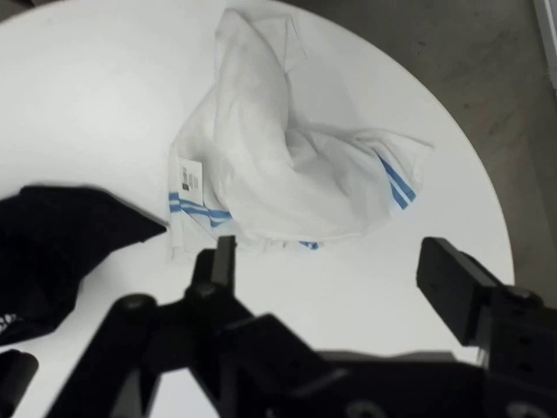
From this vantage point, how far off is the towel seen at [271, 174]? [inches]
20 inches.
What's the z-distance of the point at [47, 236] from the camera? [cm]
46 centimeters.
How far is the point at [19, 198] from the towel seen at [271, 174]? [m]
0.29 meters.
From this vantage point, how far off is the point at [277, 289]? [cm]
55 centimeters.
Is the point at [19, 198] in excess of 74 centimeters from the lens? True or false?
False.
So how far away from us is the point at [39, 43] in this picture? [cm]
44 centimeters.
